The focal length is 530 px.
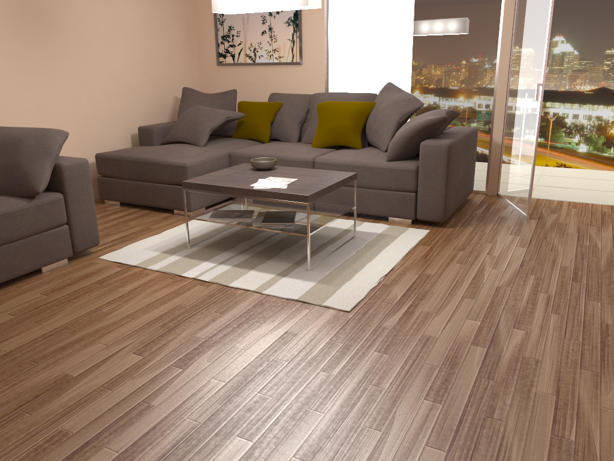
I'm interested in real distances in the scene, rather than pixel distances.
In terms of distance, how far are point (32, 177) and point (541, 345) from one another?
3410mm

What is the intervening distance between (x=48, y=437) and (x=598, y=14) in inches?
372

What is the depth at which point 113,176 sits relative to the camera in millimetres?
5531

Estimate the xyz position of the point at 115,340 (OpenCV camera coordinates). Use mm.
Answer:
(-1044, 596, 2897)

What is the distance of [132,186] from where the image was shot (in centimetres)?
544

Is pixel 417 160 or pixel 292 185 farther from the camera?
pixel 417 160

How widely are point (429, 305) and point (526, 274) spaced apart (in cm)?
91

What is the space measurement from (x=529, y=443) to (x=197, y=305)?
2.01 meters

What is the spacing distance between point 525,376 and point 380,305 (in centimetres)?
98

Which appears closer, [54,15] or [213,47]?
[54,15]

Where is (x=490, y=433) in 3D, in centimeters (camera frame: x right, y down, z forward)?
(73, 81, 213)

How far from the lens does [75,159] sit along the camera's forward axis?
3.99m

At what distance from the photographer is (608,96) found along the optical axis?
8.55 meters

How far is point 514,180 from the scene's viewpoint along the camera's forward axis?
17.3 ft

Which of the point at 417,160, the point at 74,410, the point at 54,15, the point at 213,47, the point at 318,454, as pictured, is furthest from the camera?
the point at 213,47

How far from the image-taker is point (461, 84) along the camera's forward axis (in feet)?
18.7

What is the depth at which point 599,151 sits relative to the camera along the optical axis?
8.83 meters

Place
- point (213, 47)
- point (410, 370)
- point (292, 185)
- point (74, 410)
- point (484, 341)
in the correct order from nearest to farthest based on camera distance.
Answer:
point (74, 410) < point (410, 370) < point (484, 341) < point (292, 185) < point (213, 47)

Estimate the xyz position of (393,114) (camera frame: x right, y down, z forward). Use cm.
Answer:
(84, -112, 517)

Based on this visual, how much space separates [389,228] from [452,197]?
0.65 meters

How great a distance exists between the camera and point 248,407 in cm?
231

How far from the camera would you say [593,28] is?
8.50 meters

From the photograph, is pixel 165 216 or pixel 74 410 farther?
pixel 165 216
